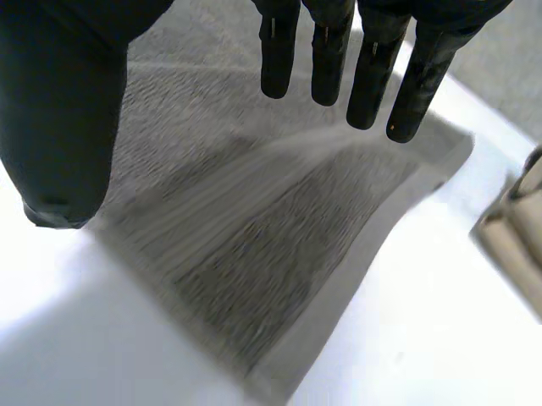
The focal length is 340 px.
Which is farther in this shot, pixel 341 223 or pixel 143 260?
pixel 341 223

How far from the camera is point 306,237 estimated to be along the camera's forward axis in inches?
7.88

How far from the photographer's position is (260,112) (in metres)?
0.242

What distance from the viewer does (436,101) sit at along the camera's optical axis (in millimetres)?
465

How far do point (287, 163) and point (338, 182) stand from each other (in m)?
0.042

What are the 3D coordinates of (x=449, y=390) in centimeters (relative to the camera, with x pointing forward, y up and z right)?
(17.6, -10.1, 9.6)

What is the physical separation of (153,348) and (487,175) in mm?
393

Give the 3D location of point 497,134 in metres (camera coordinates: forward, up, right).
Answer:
(0.503, 0.101, 0.349)

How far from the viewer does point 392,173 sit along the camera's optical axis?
0.285 m

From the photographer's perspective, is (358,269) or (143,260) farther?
(358,269)

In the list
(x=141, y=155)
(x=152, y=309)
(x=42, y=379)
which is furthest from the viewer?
(x=141, y=155)

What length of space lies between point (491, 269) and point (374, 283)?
127 millimetres

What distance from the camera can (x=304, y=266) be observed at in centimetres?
18.7

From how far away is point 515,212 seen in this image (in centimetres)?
24.3

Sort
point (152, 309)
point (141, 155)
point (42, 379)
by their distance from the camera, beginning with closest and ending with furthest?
point (42, 379)
point (152, 309)
point (141, 155)

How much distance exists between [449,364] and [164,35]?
301mm

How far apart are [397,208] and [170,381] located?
200 mm

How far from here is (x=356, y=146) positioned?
0.915 feet

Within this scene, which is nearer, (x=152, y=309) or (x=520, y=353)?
(x=152, y=309)

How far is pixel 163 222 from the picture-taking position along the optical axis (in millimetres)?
167

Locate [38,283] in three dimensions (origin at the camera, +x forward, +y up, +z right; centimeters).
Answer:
(12.7, -3.2, -8.8)

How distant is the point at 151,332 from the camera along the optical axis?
0.439ft

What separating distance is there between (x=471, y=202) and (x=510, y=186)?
0.114 meters
